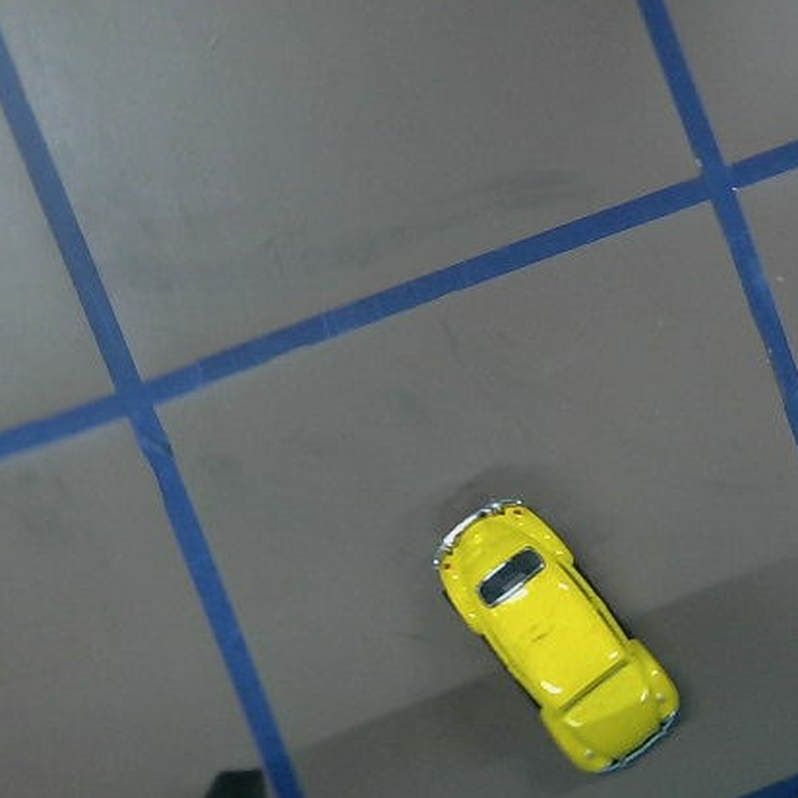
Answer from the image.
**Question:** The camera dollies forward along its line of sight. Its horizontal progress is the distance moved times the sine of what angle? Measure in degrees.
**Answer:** 1°

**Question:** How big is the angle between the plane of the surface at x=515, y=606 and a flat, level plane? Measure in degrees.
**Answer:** 12°

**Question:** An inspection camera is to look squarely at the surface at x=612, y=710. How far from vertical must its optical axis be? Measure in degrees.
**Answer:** 11°

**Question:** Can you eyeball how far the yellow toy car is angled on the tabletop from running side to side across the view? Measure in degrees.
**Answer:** 53°

